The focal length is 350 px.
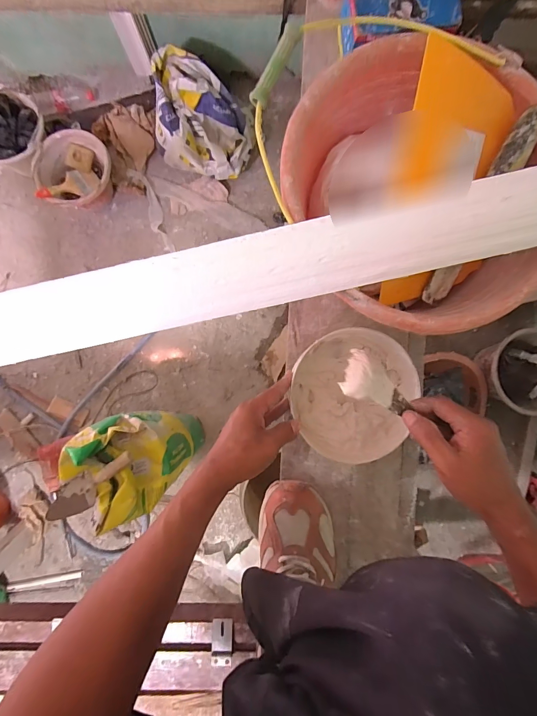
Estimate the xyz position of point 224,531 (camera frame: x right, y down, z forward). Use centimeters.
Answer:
(-16.5, 65.3, 131.5)

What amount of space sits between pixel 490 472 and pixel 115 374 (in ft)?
4.026

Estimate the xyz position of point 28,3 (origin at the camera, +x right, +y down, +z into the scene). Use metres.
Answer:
(-0.401, -0.594, 0.587)

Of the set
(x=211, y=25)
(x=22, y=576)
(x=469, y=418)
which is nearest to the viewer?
(x=469, y=418)

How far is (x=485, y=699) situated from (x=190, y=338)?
127.5 centimetres

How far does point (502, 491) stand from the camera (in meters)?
0.340

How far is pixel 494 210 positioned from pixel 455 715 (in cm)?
34.9

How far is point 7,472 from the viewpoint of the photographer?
130.7 centimetres

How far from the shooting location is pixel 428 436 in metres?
0.368

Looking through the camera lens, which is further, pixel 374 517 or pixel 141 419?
pixel 141 419

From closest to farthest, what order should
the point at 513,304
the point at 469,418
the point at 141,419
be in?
the point at 513,304, the point at 469,418, the point at 141,419

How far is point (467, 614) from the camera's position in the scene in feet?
0.489

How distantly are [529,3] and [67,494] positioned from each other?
4.719 ft

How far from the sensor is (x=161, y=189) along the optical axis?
132.6 centimetres

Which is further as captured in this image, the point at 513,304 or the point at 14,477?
the point at 14,477

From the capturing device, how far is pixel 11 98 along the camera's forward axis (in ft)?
3.741

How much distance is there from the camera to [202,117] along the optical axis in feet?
3.770

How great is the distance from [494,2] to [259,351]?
1.014 m

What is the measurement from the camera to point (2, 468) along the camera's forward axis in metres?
1.317

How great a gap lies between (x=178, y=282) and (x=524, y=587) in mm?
430

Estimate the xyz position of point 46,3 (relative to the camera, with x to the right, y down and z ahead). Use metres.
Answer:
(-0.372, -0.594, 0.587)

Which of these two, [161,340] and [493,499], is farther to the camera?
[161,340]

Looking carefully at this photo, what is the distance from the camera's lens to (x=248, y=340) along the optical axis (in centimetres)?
131.8
